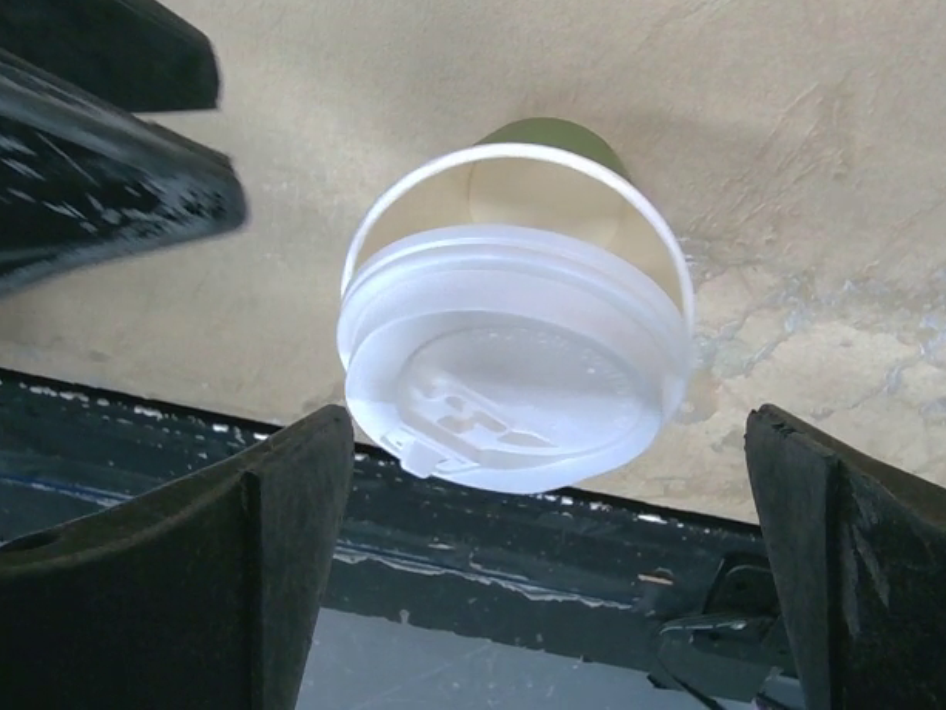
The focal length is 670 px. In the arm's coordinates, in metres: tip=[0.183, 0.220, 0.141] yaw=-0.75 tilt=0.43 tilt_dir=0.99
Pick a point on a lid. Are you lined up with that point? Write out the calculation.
Lid: pixel (513, 338)
Going straight down, the gripper lands at: (552, 396)
Gap right in the image ≈ -0.007 m
Gap up in the image ≈ 0.018 m
Image right, in the arm's axes = (cos(yaw), sin(yaw)) = (cos(-0.75), sin(-0.75)) = (0.732, -0.682)
Image up, in the arm's axes = (-sin(yaw), cos(yaw)) = (0.682, 0.732)
Move = gap right * image right + gap up * image up = -0.007 * (0.732, -0.682) + 0.018 * (0.682, 0.732) = (0.007, 0.018) m
Target = tip + move = (0.183, 0.220) + (0.007, 0.018) = (0.190, 0.238) m
Distance to move = sqrt(0.007^2 + 0.018^2) = 0.019 m
Lined up (within 0.02 m)? 0.019 < 0.02, so yes
